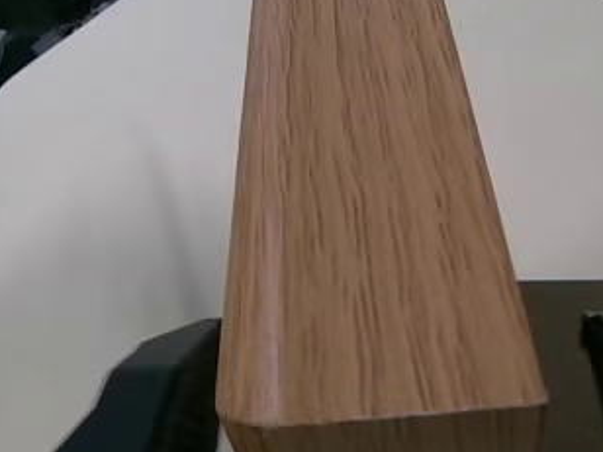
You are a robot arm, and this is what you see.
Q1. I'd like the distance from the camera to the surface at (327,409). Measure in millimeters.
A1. The camera is 71mm from the surface at (327,409).

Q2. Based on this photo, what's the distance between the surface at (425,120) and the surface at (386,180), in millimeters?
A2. Just about 12mm.

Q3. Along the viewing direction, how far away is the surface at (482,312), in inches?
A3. The surface at (482,312) sits about 3.0in away.

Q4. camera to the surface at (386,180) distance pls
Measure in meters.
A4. It's 0.092m away.

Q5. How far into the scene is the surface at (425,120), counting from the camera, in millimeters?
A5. Maybe 99mm.

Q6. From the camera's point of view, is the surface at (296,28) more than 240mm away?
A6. no

